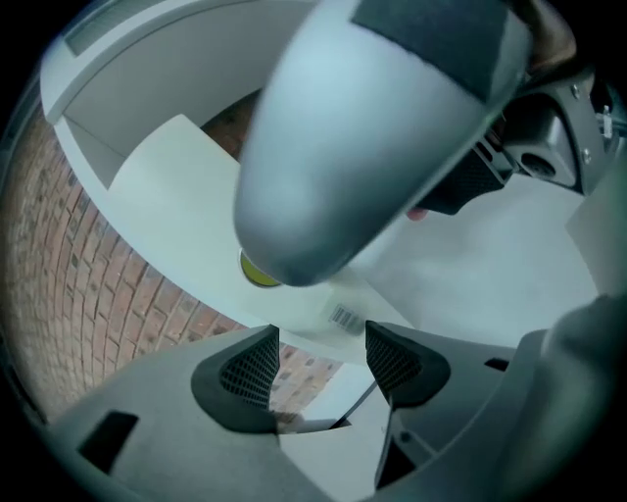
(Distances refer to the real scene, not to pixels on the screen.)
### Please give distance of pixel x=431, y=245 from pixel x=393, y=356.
About 29.0 cm.

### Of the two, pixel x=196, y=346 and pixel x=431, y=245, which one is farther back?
Pixel x=431, y=245.

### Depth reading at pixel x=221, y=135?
About 28.1 cm.

